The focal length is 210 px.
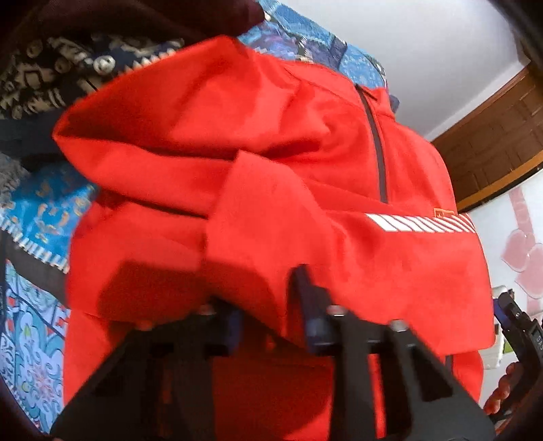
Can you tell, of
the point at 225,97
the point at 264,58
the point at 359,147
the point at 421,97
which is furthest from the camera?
the point at 421,97

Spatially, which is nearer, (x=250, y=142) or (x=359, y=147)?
(x=250, y=142)

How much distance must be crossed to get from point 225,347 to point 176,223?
8.4 cm

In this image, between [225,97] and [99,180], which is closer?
[99,180]

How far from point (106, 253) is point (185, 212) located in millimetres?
60

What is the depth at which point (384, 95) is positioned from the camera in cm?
22.9

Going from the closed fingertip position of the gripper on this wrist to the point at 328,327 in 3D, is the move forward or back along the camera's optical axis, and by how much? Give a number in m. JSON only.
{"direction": "back", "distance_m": 0.061}

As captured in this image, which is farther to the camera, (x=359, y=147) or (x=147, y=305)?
(x=359, y=147)

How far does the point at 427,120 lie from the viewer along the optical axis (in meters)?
1.40

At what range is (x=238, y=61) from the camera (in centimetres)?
11.4

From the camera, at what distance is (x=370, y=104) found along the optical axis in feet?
0.67

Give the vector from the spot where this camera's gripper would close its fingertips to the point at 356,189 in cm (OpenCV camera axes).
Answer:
(7.8, -6.4, 4.9)

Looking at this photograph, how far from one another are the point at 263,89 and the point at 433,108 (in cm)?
204.9

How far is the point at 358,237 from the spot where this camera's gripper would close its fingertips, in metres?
0.07

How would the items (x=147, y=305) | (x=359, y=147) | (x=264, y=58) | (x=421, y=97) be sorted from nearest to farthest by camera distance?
(x=147, y=305) → (x=264, y=58) → (x=359, y=147) → (x=421, y=97)

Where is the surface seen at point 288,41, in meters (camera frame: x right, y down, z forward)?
(0.027, -0.295, 0.248)

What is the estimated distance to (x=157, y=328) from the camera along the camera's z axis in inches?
2.44

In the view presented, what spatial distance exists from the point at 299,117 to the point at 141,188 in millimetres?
136

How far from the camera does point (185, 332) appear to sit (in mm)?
63

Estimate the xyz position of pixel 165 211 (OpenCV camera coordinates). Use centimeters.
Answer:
(-6.9, -0.5, 12.2)

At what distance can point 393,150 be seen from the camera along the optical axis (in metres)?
0.20

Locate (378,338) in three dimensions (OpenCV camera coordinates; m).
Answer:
(0.040, 0.044, 0.062)

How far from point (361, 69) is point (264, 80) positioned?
1.671 feet

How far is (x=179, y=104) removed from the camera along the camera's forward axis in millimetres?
97

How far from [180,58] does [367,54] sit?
727 mm

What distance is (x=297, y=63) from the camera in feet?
0.63

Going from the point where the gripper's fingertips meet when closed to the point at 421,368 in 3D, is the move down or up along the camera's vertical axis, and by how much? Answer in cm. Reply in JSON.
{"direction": "down", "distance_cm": 1.9}
